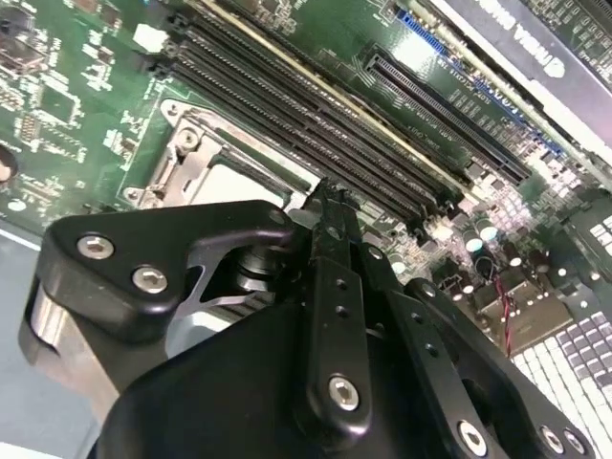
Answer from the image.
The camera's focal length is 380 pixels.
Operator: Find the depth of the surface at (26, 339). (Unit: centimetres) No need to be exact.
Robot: around 8 cm
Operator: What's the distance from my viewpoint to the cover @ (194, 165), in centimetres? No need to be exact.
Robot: around 18 cm
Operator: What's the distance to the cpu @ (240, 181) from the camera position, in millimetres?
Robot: around 181 mm
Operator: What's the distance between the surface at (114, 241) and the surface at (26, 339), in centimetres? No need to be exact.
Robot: around 3 cm
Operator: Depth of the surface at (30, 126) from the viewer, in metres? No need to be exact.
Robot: around 0.18 m
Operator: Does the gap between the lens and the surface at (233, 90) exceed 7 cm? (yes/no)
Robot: yes
